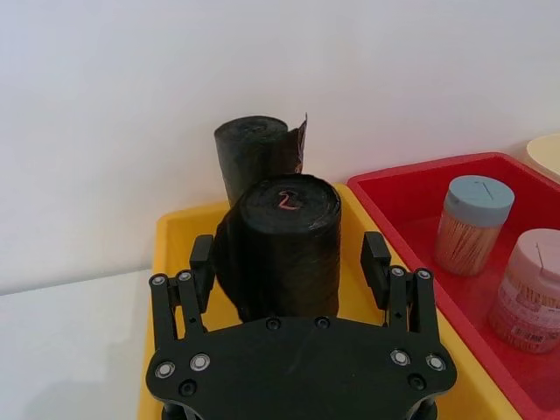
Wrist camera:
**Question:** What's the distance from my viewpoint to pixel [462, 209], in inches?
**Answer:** 11.2in

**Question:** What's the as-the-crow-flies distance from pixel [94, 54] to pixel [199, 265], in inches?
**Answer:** 7.8in

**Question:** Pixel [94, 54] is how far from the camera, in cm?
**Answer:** 25.2cm

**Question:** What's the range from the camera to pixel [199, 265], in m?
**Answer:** 0.158m

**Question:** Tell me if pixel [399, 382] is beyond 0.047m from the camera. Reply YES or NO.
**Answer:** YES

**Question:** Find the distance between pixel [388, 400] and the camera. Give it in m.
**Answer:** 0.089m

